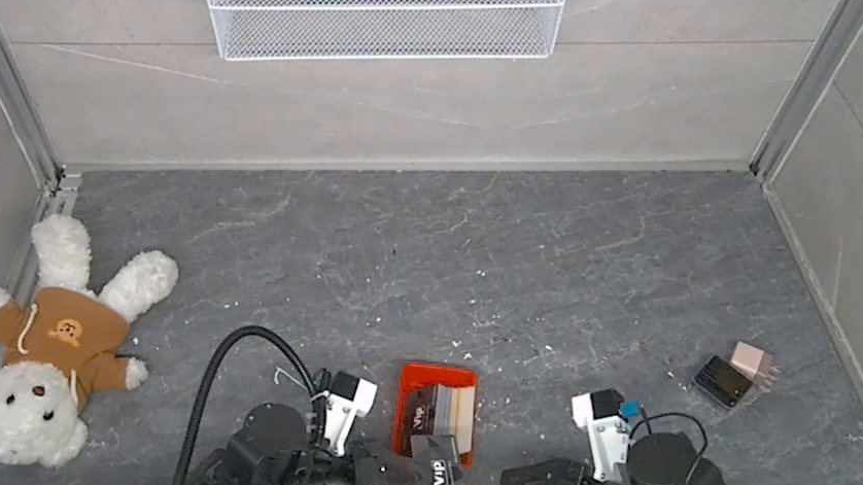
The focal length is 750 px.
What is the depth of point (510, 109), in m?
1.179
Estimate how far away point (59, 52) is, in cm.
109.3
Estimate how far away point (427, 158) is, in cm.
125.4
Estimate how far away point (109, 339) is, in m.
0.978
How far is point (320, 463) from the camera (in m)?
0.731
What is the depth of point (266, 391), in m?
0.983
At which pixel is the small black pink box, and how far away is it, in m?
(728, 379), 0.967 m
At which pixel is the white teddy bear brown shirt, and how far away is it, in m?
(66, 340), 0.932 m
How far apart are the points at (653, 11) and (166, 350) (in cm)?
82.4
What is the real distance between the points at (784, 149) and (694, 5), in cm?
33.6
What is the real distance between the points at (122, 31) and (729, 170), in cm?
99.4
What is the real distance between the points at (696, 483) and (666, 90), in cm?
72.1
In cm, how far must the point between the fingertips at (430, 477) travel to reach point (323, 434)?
12.8
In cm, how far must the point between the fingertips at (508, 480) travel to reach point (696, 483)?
23.5
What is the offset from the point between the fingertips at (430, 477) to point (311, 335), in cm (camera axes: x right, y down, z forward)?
-14.6, -11.4, 25.1
